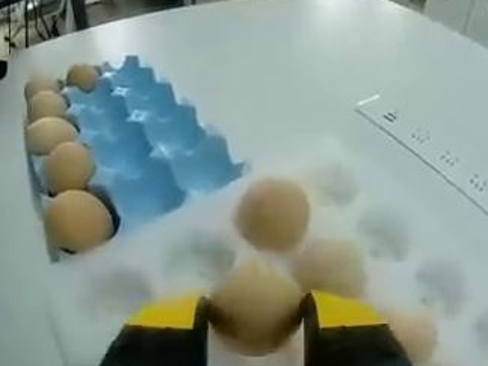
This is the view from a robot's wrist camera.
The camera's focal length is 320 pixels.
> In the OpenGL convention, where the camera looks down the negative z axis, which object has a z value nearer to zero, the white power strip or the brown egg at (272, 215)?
The brown egg.
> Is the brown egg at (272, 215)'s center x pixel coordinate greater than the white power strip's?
No.
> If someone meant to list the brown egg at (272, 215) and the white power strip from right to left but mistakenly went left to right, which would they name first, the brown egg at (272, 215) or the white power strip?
The brown egg.
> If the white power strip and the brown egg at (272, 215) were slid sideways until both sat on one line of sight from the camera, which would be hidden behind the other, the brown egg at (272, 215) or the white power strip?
The white power strip.
